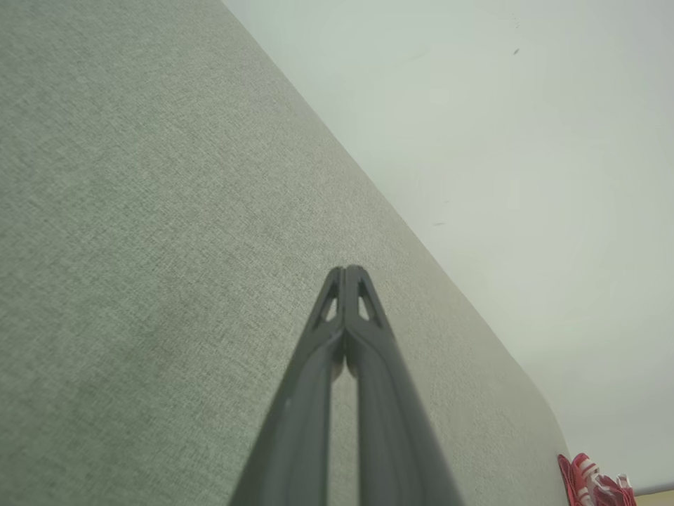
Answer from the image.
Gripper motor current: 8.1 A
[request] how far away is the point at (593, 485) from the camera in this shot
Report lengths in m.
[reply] 0.436 metres.
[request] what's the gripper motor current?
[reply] The gripper motor current is 8.1 A.
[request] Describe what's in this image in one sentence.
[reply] A closed, dark gripper points over a plain grey-green fabric-like surface, with a pale wall behind it and a bit of red and white striped material at the lower right.
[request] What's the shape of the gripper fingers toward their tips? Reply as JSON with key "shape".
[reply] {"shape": "tapered"}
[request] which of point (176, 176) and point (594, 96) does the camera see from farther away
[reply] Point (594, 96).
